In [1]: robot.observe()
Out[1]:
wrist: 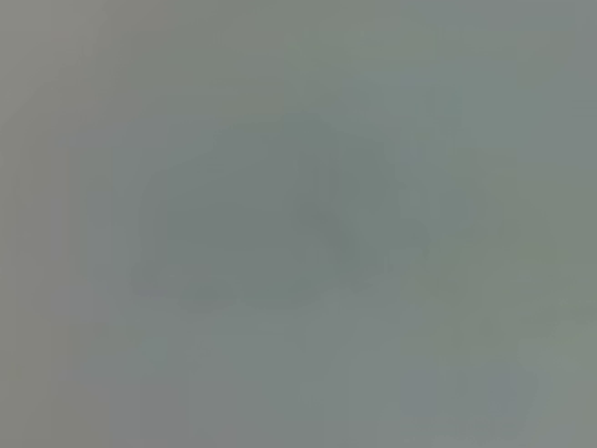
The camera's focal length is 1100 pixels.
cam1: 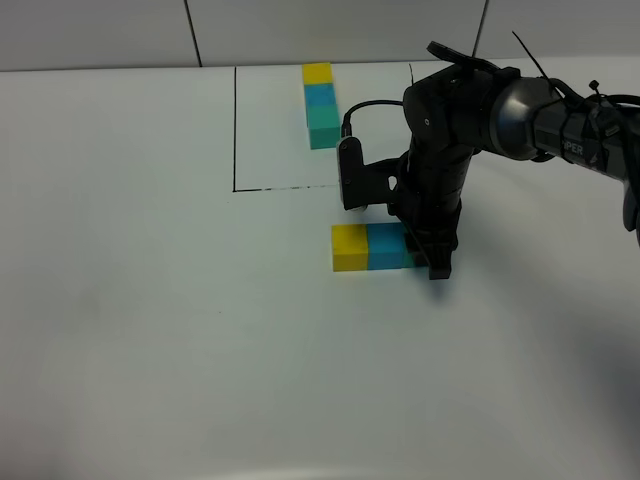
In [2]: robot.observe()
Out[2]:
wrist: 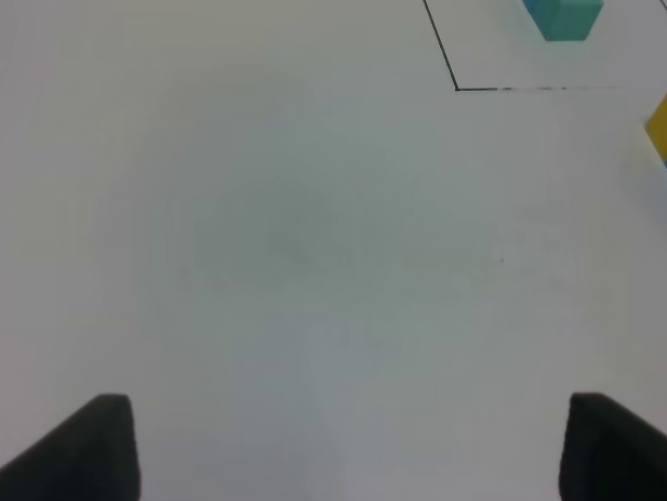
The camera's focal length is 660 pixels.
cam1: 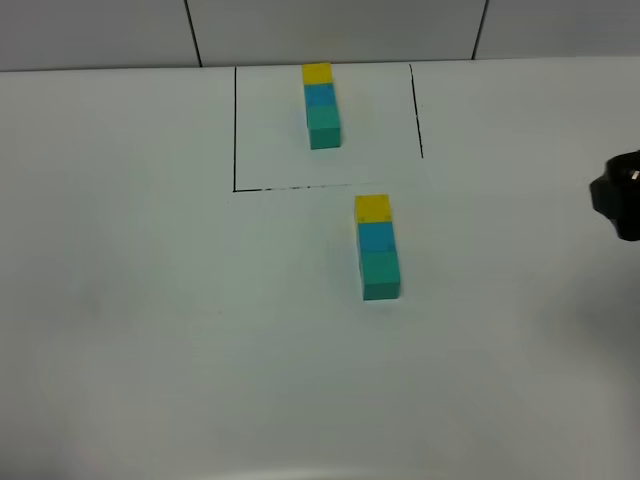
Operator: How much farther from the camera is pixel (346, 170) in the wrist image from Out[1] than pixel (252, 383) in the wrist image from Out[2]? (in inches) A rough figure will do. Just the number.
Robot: 3
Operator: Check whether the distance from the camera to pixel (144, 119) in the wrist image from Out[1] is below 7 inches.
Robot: no
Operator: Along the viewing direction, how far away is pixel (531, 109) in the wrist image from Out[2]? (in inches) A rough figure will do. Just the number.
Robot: 20
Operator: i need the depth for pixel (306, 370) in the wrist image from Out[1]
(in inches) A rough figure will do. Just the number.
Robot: 15
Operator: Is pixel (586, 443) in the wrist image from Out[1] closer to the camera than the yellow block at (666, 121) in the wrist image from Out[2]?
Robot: yes
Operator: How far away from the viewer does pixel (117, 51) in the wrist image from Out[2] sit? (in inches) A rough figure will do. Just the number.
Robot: 21
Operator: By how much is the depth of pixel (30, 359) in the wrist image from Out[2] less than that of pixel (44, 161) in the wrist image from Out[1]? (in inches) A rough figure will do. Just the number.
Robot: 3
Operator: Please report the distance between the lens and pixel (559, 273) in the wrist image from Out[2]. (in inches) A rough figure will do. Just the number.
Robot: 17
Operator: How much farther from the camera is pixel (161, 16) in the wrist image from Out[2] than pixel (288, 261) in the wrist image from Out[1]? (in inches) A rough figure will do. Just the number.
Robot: 6
